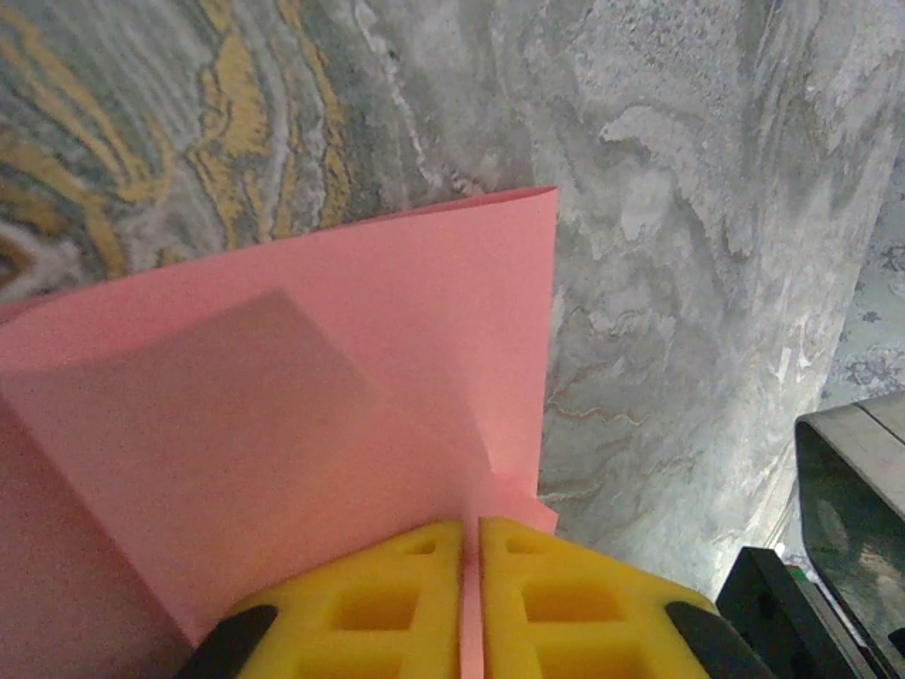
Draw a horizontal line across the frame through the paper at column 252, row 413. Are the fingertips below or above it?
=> below
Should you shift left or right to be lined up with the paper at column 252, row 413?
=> left
